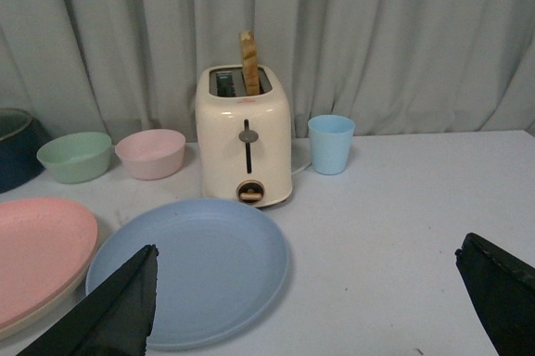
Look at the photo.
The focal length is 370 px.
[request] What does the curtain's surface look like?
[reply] It is plain grey and hangs in soft vertical folds.
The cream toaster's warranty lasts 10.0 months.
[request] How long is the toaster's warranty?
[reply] 10.0 months
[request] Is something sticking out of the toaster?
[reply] Yes, out of its top.
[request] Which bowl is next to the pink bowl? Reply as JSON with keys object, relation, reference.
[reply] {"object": "green bowl", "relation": "next to", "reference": "pink bowl"}
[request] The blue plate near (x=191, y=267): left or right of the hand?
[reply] Left.
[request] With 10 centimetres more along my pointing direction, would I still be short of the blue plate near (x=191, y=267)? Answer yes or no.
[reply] Yes.
